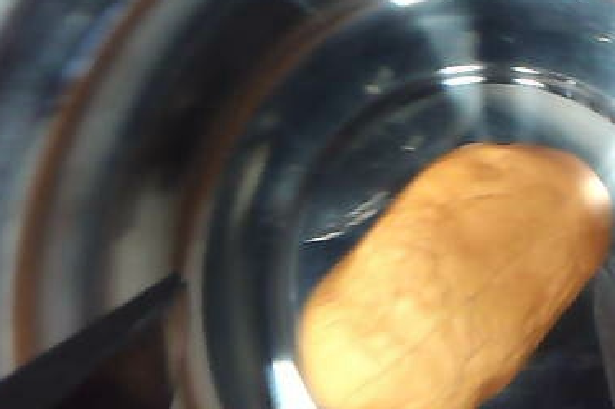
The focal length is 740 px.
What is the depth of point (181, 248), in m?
0.24
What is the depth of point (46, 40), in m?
0.18
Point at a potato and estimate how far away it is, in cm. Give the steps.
Pixel: (423, 322)
Endpoints: (379, 219), (530, 355)
Size in the image = √((530 - 379)² + (355 - 219)²) = 203 px
Actual size ≈ 4.6 cm
Depth = focal length · actual size / size in the image = 740 · 4.6 / 203 = 16.8 cm
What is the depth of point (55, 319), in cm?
19.1
